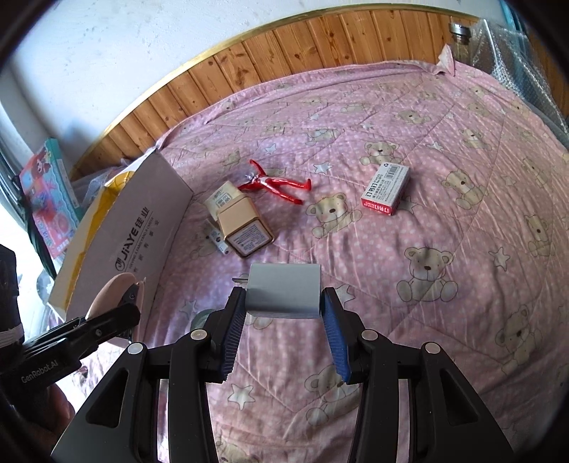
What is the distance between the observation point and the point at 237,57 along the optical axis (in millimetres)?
457

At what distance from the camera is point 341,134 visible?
331 millimetres

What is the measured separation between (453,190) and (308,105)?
14.97 inches

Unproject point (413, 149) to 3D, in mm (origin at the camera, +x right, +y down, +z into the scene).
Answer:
(189, -125, 257)

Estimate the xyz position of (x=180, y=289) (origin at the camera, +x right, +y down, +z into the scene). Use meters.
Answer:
(-0.138, 0.071, 0.269)

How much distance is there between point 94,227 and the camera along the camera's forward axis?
358 millimetres

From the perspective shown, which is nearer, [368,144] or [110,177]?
[368,144]

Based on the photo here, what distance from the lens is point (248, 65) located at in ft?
1.574

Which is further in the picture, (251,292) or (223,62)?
(223,62)

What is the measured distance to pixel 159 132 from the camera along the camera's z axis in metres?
0.648

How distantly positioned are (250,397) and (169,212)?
30.0 centimetres

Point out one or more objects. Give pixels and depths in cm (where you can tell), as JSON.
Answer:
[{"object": "pink bear-print bedspread", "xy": [445, 249], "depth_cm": 17.0}, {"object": "colourful book", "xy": [46, 191]}, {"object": "white plug adapter", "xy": [282, 289], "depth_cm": 11.9}, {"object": "wooden wall panel", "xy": [319, 39]}]

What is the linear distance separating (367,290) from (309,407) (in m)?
0.116

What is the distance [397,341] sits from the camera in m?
0.147

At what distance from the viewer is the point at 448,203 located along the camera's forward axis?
0.193 metres

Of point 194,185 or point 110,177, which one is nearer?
point 194,185

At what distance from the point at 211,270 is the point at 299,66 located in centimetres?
58.1

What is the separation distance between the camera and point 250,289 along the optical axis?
0.400 ft
